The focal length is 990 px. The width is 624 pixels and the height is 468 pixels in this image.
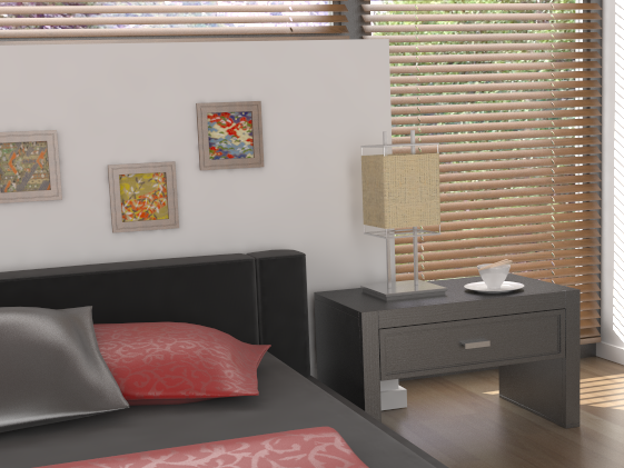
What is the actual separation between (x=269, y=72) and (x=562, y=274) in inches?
57.0

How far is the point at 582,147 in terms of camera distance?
12.3 ft

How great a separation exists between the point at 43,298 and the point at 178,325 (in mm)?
467

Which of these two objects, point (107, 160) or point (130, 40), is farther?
point (130, 40)

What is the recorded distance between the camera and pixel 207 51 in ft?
9.75

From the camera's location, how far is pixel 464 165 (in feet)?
11.8

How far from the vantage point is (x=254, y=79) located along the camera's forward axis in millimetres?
3025

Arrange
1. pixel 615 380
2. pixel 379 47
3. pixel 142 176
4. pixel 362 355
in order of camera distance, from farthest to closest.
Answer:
pixel 615 380 > pixel 379 47 > pixel 142 176 > pixel 362 355

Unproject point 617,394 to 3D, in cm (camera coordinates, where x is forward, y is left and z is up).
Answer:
(334, -103, -54)

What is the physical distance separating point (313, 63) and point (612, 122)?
1.30 meters

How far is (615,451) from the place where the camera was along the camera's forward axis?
2751 mm

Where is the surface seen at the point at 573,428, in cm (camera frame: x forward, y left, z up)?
(298, -79, -59)

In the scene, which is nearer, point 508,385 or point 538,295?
point 538,295

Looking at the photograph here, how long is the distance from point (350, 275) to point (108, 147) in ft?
2.85

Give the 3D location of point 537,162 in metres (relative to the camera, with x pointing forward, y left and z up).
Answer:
(3.69, -0.83, 0.26)

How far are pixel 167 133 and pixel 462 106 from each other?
3.82ft

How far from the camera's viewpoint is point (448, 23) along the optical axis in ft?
11.8

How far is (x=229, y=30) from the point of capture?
327cm

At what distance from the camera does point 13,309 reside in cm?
226

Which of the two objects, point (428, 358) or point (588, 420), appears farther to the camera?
point (588, 420)

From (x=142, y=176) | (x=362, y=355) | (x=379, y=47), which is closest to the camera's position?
(x=362, y=355)

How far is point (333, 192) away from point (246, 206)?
0.94 feet

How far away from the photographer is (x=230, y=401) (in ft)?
7.46
